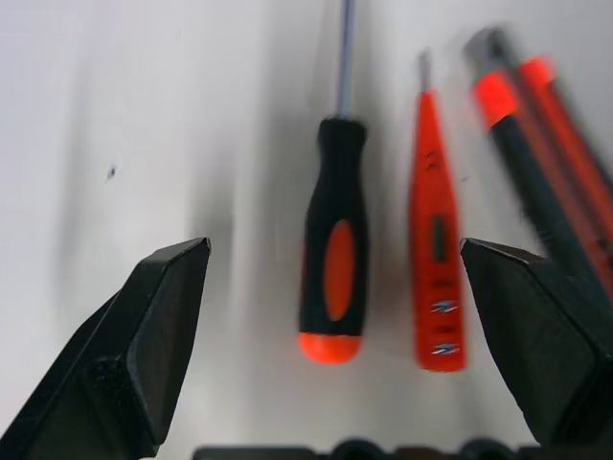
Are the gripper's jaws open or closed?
Open

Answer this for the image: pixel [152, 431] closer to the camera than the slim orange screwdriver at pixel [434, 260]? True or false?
True

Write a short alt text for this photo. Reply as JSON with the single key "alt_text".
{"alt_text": "Hand tools with black and orange-red handles lying on a pale surface, seen between two dark gripper jaws"}

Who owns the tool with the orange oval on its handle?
Can't tell from the photo

